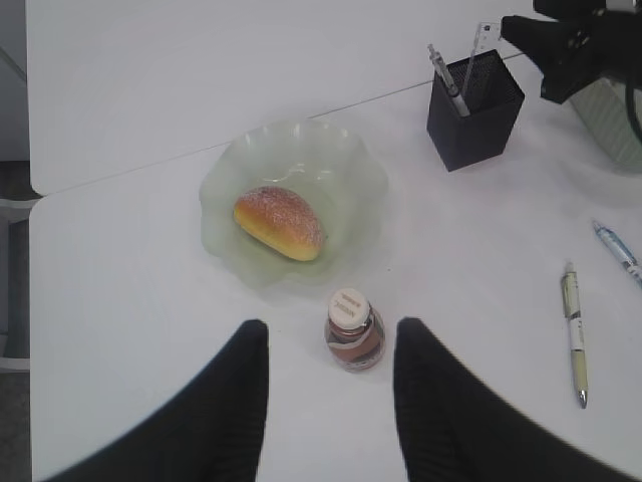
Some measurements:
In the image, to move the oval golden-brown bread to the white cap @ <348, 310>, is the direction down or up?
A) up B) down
B) down
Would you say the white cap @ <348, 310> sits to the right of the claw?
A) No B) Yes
B) Yes
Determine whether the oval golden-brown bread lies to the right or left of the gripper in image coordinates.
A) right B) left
B) left
